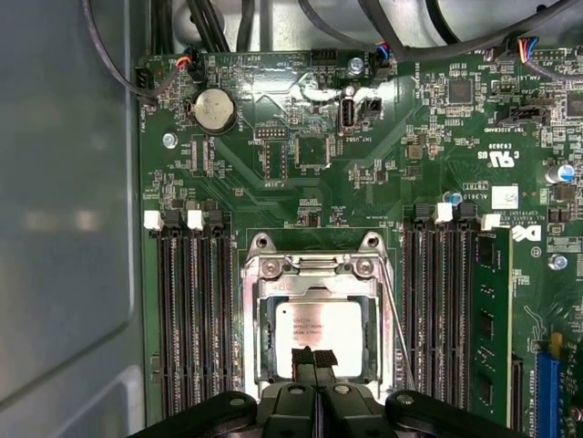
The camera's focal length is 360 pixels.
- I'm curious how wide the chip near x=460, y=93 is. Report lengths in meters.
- 0.012 meters
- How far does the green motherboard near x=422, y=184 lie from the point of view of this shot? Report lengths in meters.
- 0.180 meters
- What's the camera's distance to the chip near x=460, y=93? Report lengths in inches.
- 7.0 inches
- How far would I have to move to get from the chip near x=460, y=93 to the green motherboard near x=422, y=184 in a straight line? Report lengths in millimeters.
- 49 millimeters
